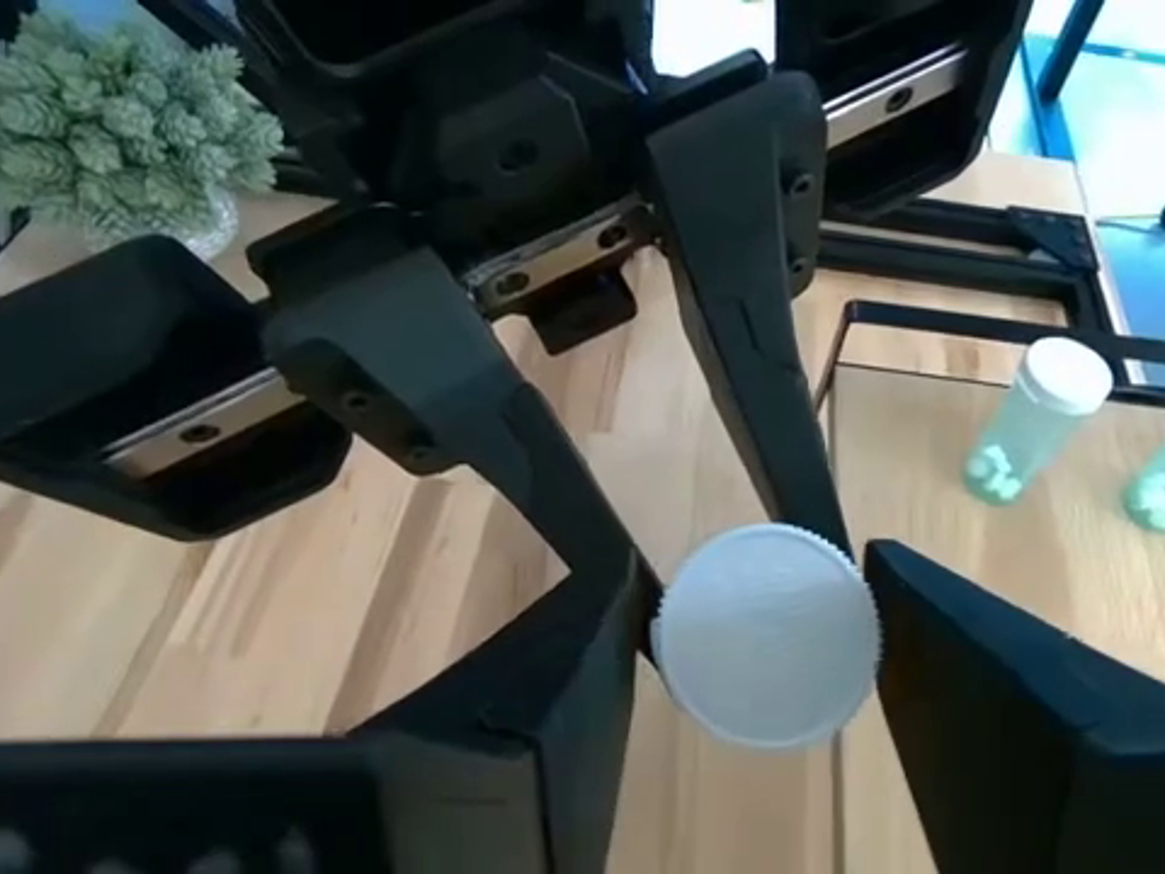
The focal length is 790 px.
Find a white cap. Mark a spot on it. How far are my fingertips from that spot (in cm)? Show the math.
Where the fingertips would meet: pixel (762, 570), depth ~ 10.9 cm
White cap: pixel (765, 634), depth ~ 9.4 cm
Ahead = object depth - fingertip depth = 9.4 - 10.9 = -1.5 cm
Right of the fingertips ~ -0.1 cm
Down from the fingertips ~ 0.5 cm
Straight-line distance = sqrt(ahead**2 + right**2 + down**2) = sqrt((-1.5)**2 + (-0.1)**2 + 0.5**2) = 1.6 cm
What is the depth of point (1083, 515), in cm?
28.5
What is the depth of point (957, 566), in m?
0.268
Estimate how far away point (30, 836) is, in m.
0.036
